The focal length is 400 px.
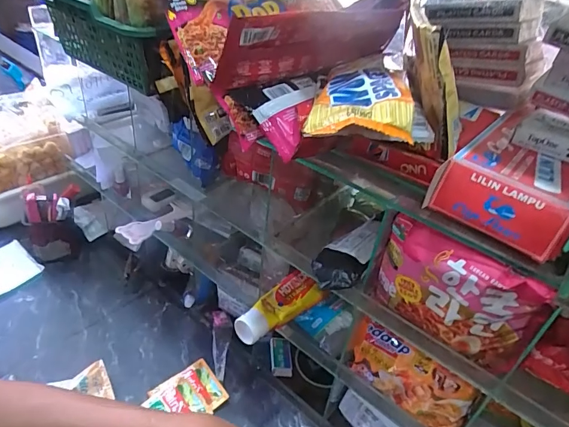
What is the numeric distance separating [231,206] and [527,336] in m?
0.467

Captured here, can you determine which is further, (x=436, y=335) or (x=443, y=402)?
(x=443, y=402)

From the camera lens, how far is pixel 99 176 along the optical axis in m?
0.694

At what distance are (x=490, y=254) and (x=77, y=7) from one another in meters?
0.493

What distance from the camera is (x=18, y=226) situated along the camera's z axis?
75.6 cm

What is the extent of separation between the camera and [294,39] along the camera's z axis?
37.4cm

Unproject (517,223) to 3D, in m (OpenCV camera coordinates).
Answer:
(0.162, 0.007, 0.287)

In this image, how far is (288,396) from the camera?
1.886 ft

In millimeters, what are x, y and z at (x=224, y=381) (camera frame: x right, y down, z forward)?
(-88, 244, 585)

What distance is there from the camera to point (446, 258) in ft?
1.069

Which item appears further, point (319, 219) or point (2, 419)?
point (319, 219)

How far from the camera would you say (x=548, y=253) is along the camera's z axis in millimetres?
282

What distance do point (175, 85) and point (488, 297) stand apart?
0.360 meters

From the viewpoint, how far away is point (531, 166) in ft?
1.046

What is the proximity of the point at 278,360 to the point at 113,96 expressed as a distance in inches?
20.43

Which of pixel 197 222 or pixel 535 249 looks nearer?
pixel 535 249

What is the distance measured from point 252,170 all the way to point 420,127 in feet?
0.809

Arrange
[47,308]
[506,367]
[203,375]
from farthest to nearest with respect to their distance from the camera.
[47,308] → [203,375] → [506,367]

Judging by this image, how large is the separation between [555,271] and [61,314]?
66.3cm

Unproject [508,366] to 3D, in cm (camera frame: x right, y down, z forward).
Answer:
(18.1, 12.4, 33.6)

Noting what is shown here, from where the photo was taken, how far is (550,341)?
0.351 meters

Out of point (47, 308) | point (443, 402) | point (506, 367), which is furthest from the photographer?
point (47, 308)

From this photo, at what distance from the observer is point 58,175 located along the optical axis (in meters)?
0.793
